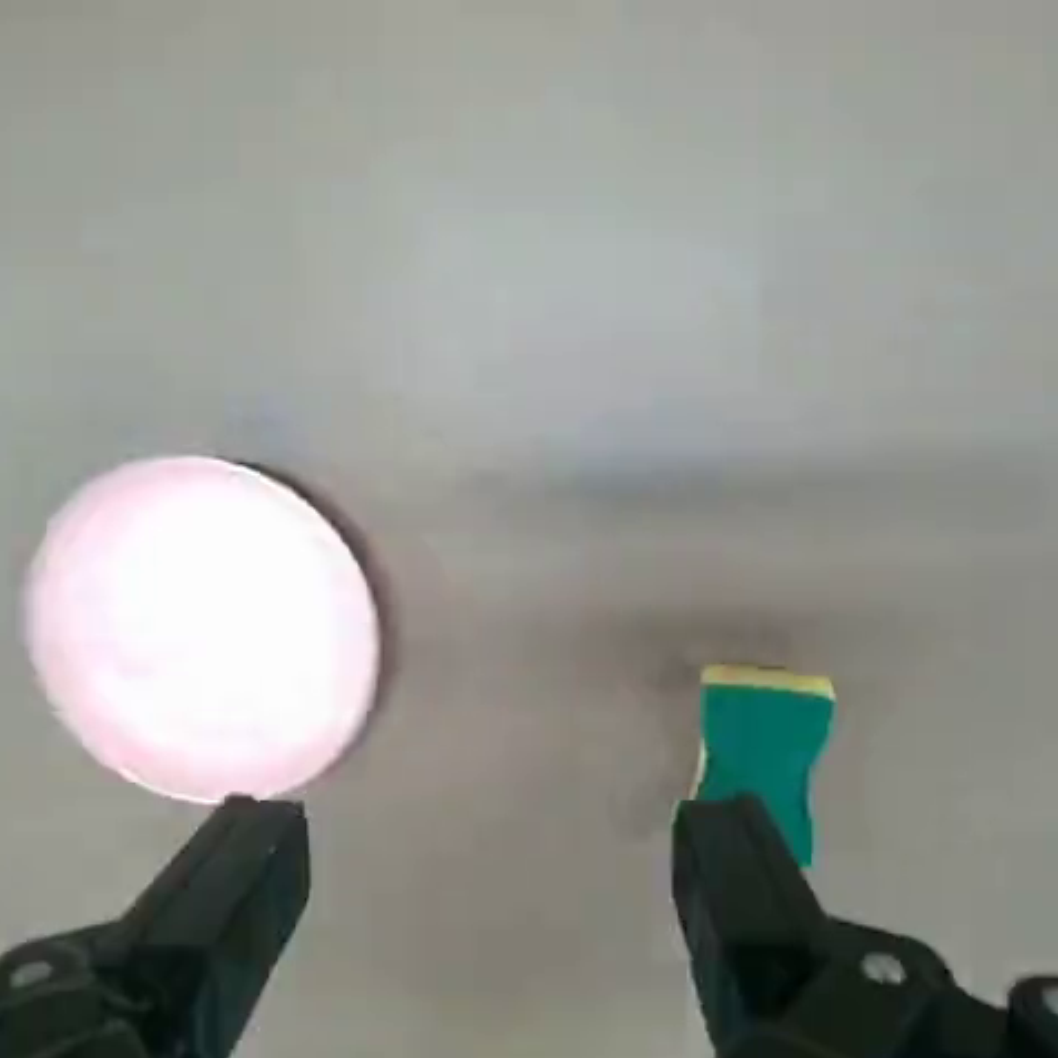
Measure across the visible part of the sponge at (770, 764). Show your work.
True size ≈ 5.9 cm
Endpoints: (700, 753), (812, 771)
Apparent size = √((812 − 700)² + (771 − 753)²) = 113 px
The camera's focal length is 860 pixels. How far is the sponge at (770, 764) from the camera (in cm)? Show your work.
Depth = focal length × true size ÷ apparent size = 860 × 5.9 ÷ 113 = 44.9 cm
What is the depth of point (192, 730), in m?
0.497
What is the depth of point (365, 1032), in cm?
52.7
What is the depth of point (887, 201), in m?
0.416
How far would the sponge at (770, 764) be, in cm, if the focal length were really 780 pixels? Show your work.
Depth = focal length × true size ÷ apparent size = 780 × 5.9 ÷ 113 = 40.7 cm
